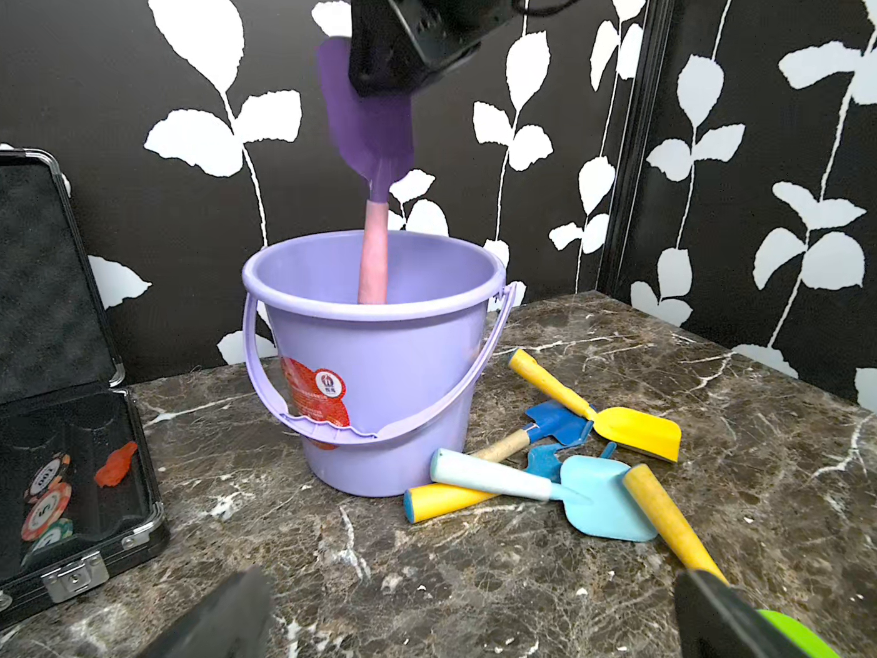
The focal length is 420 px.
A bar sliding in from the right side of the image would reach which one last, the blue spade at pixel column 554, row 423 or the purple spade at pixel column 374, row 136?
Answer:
The purple spade.
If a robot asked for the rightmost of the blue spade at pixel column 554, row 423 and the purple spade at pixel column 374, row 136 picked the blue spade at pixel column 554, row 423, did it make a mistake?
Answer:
No.
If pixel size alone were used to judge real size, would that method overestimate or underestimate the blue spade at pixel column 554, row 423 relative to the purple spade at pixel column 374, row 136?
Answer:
Underestimate.
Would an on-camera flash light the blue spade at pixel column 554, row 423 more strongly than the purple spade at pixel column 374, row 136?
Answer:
No.
